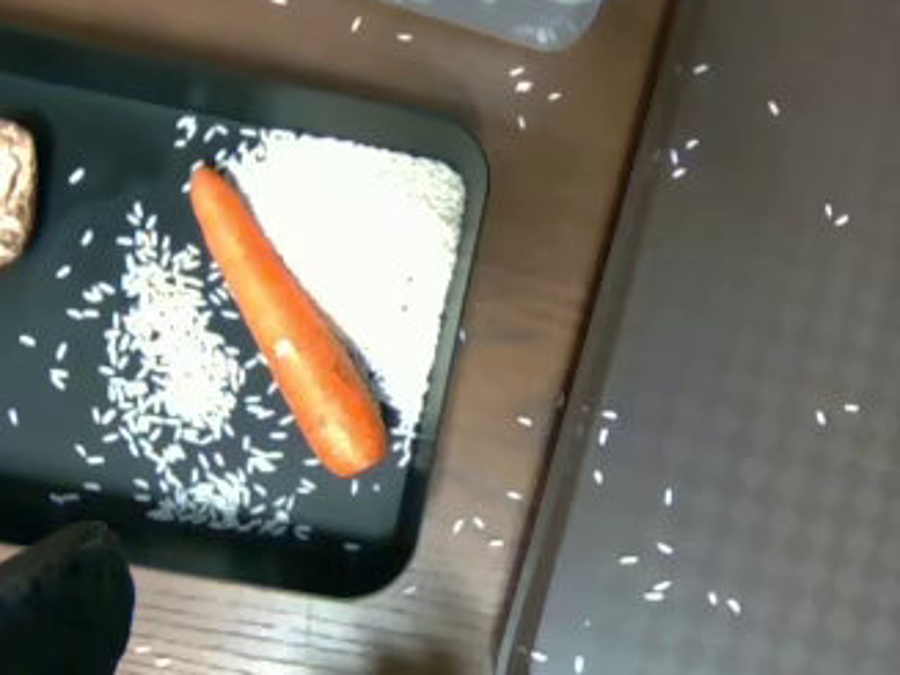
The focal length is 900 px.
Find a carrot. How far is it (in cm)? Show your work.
Location: (317, 376)
Edges: (213, 172), (365, 469)
Apparent size = sqrt((365 - 213)**2 + (469 - 172)**2) = 334 px
True size ~ 13.6 cm
Depth = focal length * true size / apparent size = 900 * 13.6 / 334 = 36.6 cm
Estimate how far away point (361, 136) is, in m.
0.383
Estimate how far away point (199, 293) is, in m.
0.367
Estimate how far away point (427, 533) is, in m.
0.368
